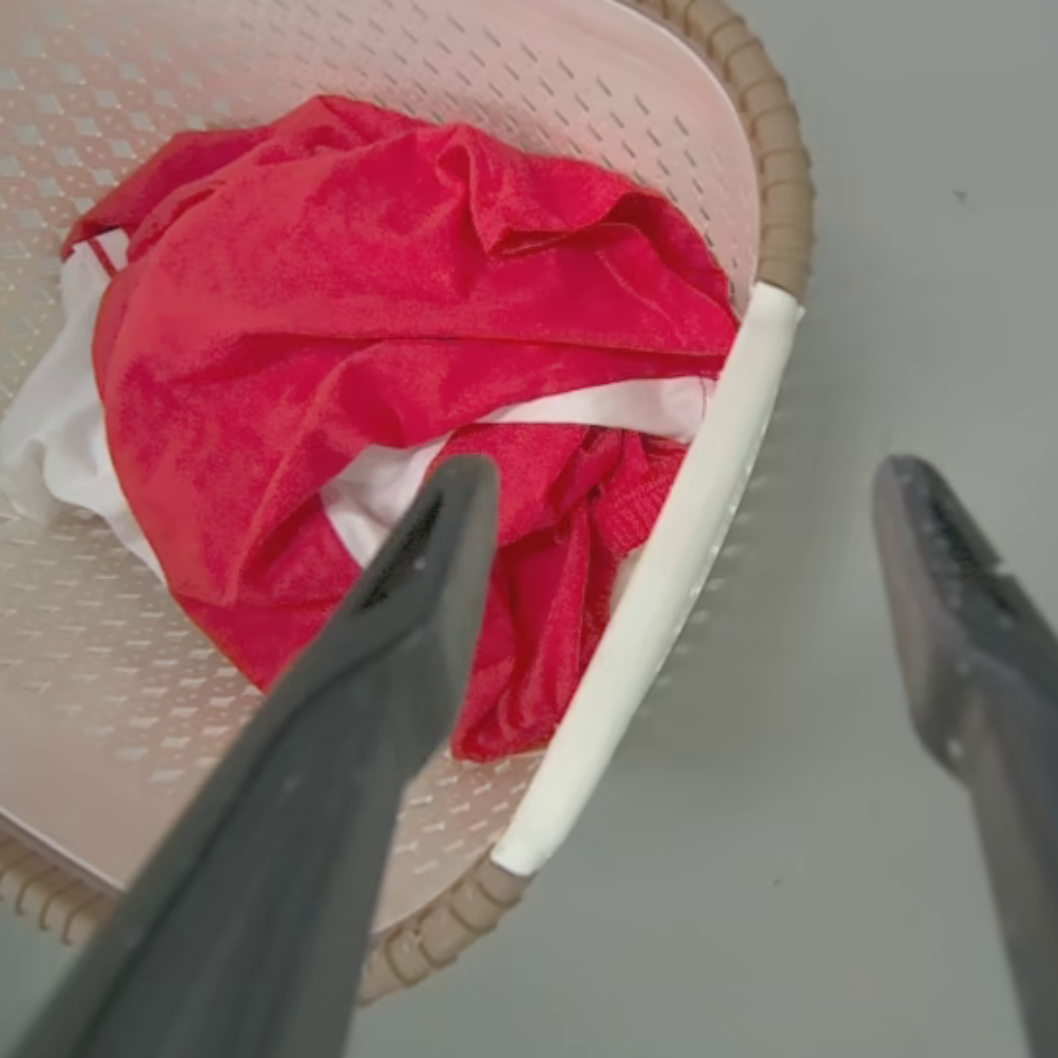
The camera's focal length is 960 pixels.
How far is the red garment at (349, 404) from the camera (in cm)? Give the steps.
Physical span ~ 18.9 cm
Opposite edges: (236, 664), (470, 128)
Span in the image = sqrt((470 - 236)**2 + (664 - 128)**2) = 585 px
Distance = focal length * physical span / span in the image = 960 * 18.9 / 585 = 31.0 cm
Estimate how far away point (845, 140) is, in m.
0.371
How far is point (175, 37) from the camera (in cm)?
34.8
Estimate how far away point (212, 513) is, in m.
0.305
